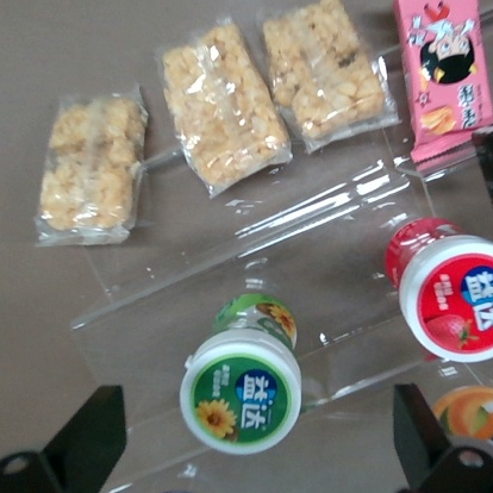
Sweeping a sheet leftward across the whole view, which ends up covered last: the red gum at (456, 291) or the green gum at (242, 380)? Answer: The green gum
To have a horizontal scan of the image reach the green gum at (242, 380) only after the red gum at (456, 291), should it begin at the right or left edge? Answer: Right
